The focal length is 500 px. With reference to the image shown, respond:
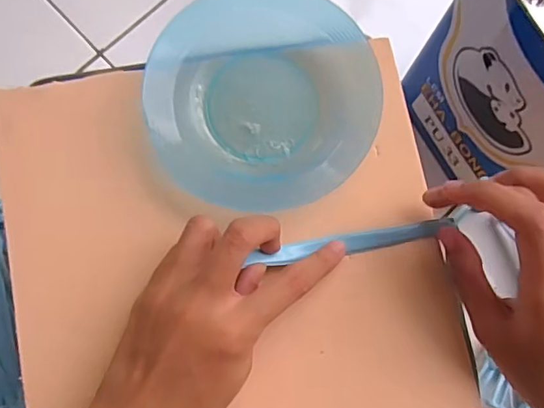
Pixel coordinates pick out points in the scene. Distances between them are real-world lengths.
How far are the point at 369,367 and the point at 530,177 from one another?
0.13 metres

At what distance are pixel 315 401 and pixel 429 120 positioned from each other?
336mm

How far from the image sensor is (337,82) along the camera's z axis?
287 mm

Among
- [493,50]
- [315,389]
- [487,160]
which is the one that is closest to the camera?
[315,389]

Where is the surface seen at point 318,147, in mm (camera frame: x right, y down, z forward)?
(27, -33, 287)

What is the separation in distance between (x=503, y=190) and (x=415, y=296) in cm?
8.2

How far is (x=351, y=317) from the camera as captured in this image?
0.28m

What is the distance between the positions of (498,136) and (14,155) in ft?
1.19

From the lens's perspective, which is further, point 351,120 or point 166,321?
point 351,120

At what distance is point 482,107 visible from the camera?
1.352ft

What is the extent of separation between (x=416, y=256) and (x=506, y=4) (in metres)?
0.18

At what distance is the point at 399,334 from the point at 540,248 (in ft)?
0.30

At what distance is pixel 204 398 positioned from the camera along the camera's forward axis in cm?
23.0

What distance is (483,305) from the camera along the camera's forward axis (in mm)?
250

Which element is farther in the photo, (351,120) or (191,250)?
(351,120)

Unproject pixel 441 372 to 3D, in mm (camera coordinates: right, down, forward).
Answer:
(90, 89, 269)

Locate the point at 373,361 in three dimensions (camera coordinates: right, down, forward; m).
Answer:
(0.055, 0.085, 0.273)

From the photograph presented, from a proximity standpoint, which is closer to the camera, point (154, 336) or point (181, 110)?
point (154, 336)

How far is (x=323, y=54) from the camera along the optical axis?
288 millimetres

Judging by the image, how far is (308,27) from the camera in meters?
0.28

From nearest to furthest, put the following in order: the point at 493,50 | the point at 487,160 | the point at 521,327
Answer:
1. the point at 521,327
2. the point at 493,50
3. the point at 487,160

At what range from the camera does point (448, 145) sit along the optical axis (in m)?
0.50

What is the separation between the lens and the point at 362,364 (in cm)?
27.3
